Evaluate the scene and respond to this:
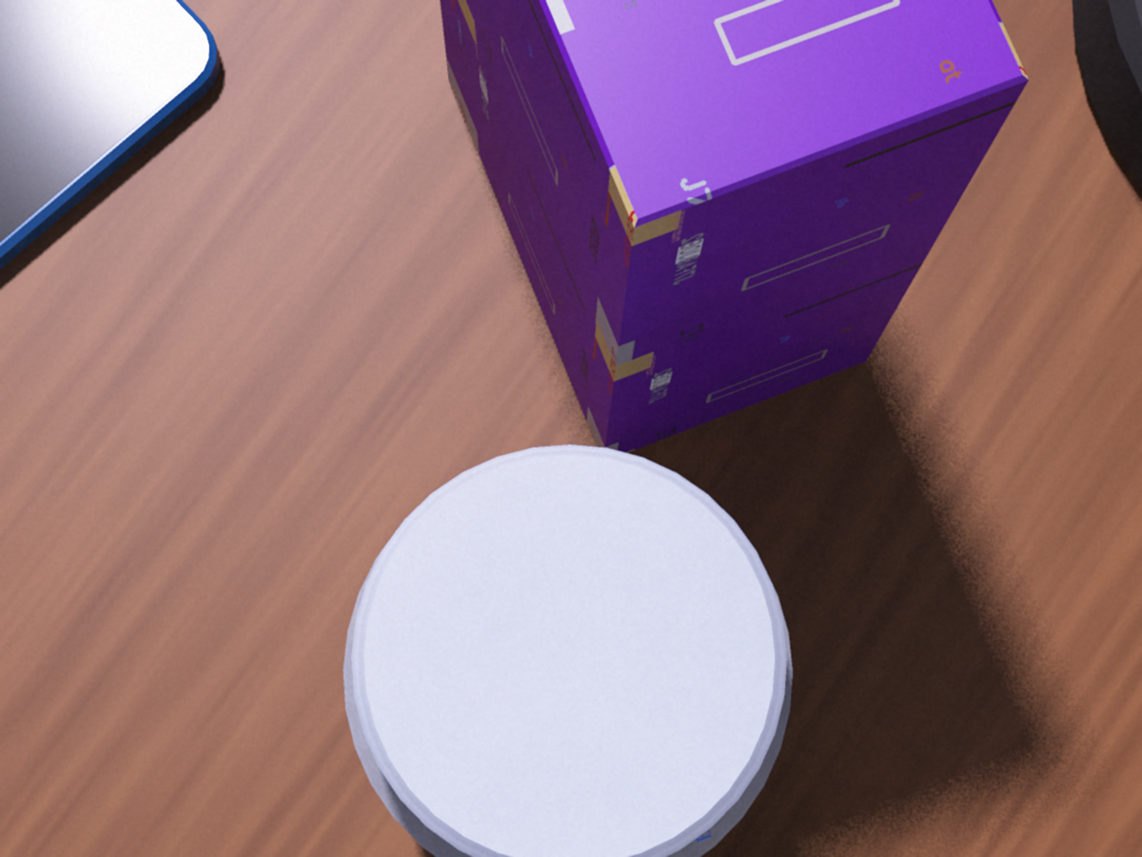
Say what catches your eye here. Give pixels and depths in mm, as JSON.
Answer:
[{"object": "jar", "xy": [567, 663], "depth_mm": 329}]

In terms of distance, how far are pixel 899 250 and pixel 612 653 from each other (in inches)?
3.91

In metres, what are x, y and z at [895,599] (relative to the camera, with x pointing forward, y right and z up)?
(0.462, 0.068, -0.036)

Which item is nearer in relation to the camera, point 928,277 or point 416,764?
point 416,764

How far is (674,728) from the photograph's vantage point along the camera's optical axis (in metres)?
0.327

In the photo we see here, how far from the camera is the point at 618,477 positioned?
0.335 meters

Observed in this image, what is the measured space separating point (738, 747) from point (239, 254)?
0.646ft

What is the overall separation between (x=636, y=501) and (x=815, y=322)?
0.305ft

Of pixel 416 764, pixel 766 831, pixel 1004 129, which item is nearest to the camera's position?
pixel 416 764

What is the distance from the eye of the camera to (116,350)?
0.471 meters

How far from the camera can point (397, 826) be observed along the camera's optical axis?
45.0 centimetres

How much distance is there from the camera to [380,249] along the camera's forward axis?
1.564 ft

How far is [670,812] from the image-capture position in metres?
0.324

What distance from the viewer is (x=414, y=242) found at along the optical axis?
477 millimetres

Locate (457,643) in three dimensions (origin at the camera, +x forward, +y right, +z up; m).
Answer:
(0.329, -0.017, -0.032)

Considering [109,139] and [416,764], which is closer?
[416,764]

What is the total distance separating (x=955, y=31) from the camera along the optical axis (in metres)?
0.315

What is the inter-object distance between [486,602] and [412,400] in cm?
14.4
